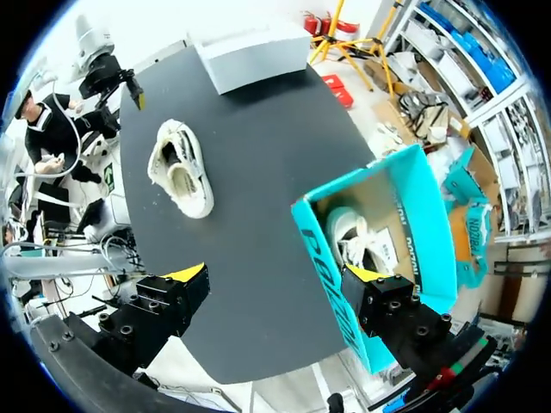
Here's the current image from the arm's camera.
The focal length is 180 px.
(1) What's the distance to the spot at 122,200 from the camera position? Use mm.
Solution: roughly 927 millimeters
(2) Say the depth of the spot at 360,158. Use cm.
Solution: roughly 42.8 centimeters
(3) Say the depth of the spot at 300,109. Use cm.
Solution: roughly 44.1 centimeters
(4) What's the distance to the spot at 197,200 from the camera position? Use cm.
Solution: roughly 35.9 centimeters
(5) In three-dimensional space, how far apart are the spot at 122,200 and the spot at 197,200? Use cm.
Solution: roughly 106.9 centimeters
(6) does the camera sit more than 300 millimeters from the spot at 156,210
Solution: yes
